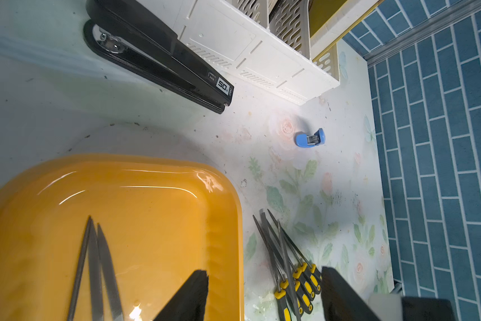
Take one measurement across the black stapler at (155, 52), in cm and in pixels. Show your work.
Physical size ~ 6.1 cm
Edges: (139, 75), (172, 30)
Size in pixels = sqrt((172 - 139)**2 + (75 - 30)**2) = 56 px
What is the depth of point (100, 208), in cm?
17.6
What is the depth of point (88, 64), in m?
0.185
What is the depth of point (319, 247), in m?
0.378
